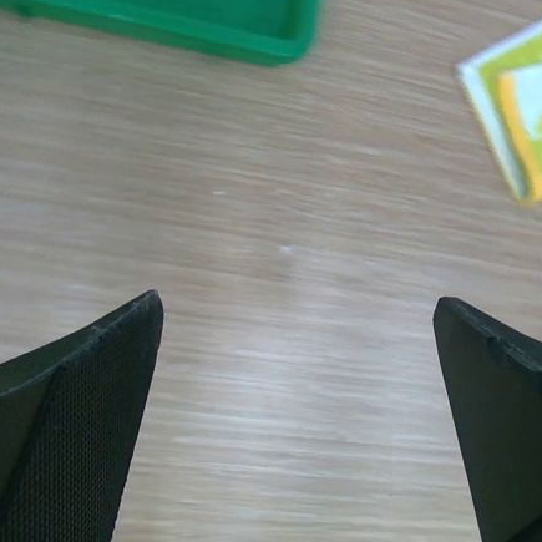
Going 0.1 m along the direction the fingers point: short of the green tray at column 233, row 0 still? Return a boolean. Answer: true
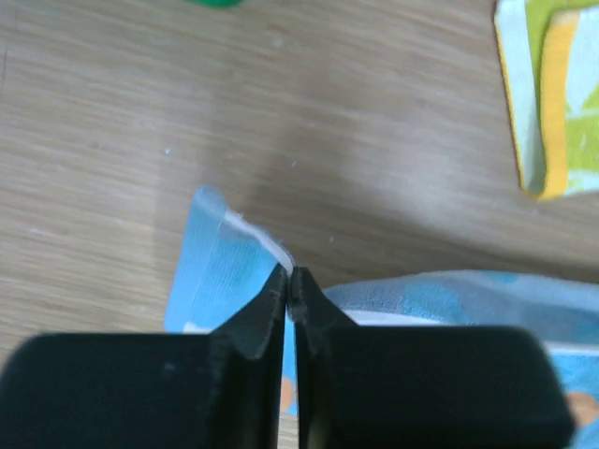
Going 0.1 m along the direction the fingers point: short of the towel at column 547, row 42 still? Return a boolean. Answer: true
